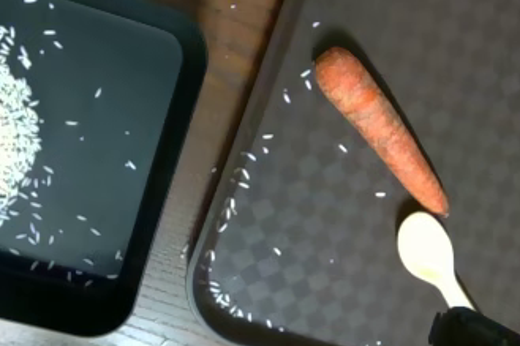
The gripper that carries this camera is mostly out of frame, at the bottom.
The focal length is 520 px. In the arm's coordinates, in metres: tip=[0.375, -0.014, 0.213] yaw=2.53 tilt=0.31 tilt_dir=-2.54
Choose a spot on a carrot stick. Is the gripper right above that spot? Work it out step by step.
Carrot stick: at (353, 92)
Going straight down, the gripper lands at: (151, 152)
Offset right in the image ≈ 0.114 m
Offset up in the image ≈ 0.037 m
Image right, in the arm's axes = (cos(yaw), sin(yaw)) = (cos(2.53), sin(2.53)) = (-0.819, 0.574)
Image up, in the arm's axes = (-sin(yaw), cos(yaw)) = (-0.574, -0.819)
Move = offset right × image right + offset up × image up = 0.114 × (-0.819, 0.574) + 0.037 × (-0.574, -0.819) = (-0.115, 0.035) m
Target = tip + move = (0.375, -0.014) + (-0.115, 0.035) = (0.260, 0.021) m
Length of the move = √((-0.115)² + 0.035²) = 0.120 m
Lined up (within 0.02 m)? 0.120 ≥ 0.02, so no
